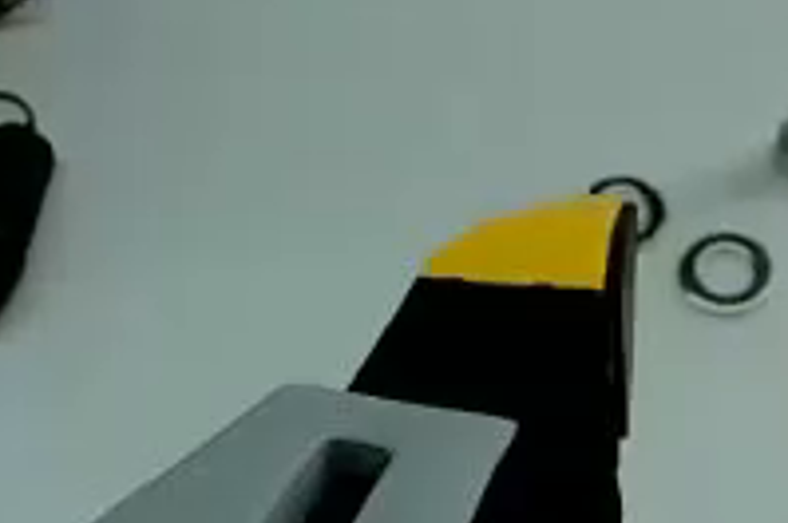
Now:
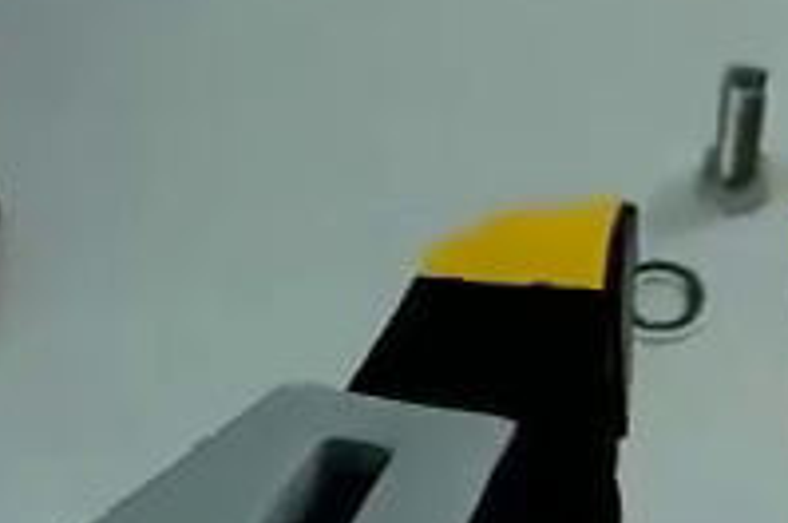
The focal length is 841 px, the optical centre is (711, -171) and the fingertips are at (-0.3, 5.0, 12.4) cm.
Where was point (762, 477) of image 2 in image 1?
[781, 468]
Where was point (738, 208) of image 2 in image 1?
out of view
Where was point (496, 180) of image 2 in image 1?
[564, 150]
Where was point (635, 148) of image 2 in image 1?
[706, 124]
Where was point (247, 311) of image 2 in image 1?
[300, 272]
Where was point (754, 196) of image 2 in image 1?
out of view
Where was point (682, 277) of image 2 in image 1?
[750, 250]
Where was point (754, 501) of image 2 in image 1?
[775, 489]
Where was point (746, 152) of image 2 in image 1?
out of view
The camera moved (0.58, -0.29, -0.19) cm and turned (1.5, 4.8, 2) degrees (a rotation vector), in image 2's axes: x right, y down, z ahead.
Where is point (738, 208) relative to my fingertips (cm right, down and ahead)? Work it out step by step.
In image 1: out of view, so can't triangulate
Depth by eye ~ 32.9 cm
Right of the camera ~ 1.2 cm
Down from the camera ~ 15.9 cm
From the fingertips = (right, down, depth) - fingertips = (1.2, 15.9, 32.9) - (-0.3, 5.0, 12.4) = (1.5, 10.9, 20.5) cm
Would closing now pinch that exact spot? no
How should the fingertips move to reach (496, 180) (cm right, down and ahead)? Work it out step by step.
In image 1: (564, 150)
Lens distortion: too large to triangulate
Depth by eye ~ 33.3 cm
Right of the camera ~ -9.3 cm
Down from the camera ~ 15.2 cm
From the fingertips = (right, down, depth) - fingertips = (-9.3, 15.2, 33.3) - (-0.3, 5.0, 12.4) = (-9.0, 10.2, 20.9) cm
Would closing now pinch that exact spot? no
